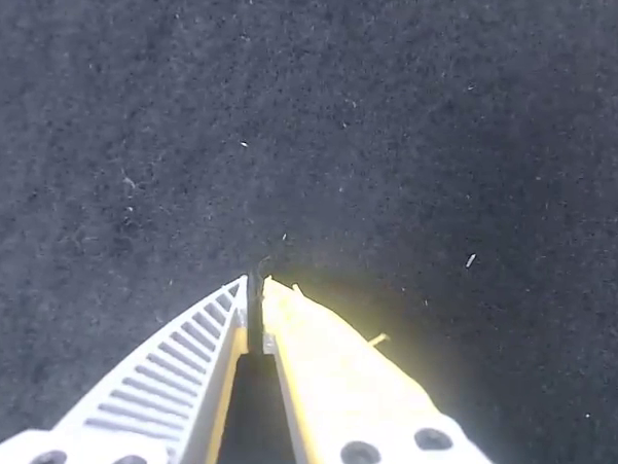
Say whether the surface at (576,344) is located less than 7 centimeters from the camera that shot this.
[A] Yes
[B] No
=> B
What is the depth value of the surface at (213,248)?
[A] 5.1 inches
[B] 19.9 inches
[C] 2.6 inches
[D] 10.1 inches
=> A
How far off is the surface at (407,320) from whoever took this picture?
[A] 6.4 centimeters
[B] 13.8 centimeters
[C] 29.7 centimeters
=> B
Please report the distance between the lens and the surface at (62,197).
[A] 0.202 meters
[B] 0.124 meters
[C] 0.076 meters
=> B
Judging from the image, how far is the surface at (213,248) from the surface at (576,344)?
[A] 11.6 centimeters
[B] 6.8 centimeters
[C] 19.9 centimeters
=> A
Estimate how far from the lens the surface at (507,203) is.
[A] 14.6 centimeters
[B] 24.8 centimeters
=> A
